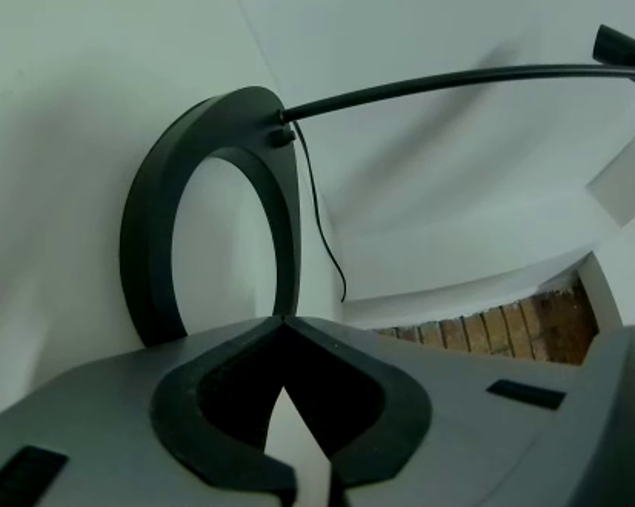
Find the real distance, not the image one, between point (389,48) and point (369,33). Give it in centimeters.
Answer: approx. 3.0 centimeters
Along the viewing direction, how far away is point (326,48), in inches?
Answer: approx. 7.8 inches
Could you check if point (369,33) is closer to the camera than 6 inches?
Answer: no
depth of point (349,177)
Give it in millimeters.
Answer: approx. 374 millimeters
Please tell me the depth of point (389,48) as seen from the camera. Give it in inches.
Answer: approx. 7.8 inches
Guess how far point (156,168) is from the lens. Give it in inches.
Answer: approx. 2.5 inches
